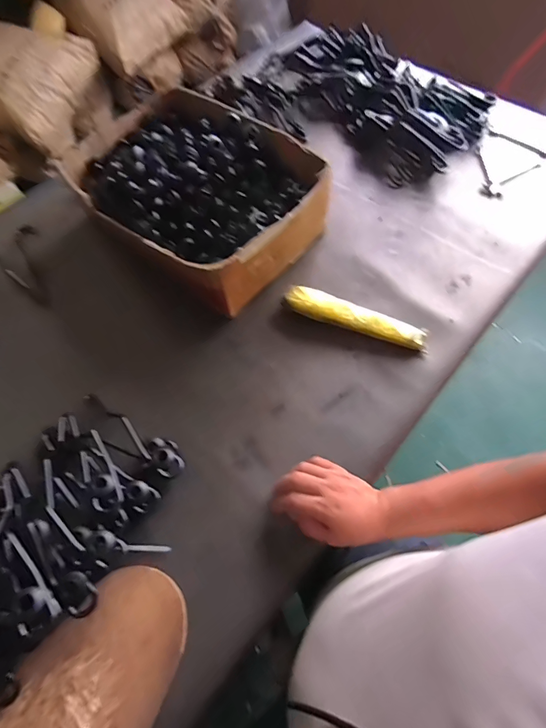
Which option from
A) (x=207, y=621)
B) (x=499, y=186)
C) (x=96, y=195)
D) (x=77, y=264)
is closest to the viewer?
(x=207, y=621)

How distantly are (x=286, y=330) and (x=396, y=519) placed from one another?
338 millimetres

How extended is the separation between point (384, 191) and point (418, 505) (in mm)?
645

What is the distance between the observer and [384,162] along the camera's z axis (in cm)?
82.0

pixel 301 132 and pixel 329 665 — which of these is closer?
pixel 329 665

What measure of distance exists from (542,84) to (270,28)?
1.270 m

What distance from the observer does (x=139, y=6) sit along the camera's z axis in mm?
1511

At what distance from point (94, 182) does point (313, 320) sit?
45.0 cm

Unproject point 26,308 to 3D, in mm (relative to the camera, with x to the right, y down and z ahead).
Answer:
(-447, -100, 671)

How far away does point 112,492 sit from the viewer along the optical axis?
0.462m

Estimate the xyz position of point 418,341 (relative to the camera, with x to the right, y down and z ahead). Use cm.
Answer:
(23.8, -3.7, 60.2)

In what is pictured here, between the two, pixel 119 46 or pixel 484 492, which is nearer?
pixel 484 492

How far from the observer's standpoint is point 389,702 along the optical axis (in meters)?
0.257

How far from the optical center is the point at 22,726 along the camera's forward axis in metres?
0.384

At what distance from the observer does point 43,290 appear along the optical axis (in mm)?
687

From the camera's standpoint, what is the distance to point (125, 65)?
1.524 m

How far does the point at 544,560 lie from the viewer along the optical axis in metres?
0.234

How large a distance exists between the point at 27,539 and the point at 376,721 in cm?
38.3

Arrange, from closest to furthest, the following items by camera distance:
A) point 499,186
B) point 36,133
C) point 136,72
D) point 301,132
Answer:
1. point 499,186
2. point 301,132
3. point 36,133
4. point 136,72

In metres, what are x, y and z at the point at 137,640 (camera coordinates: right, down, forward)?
(-0.154, 0.314, 0.420)

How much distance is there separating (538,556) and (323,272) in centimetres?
52.9

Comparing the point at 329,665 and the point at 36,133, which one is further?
the point at 36,133

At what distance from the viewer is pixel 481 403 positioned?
1322mm
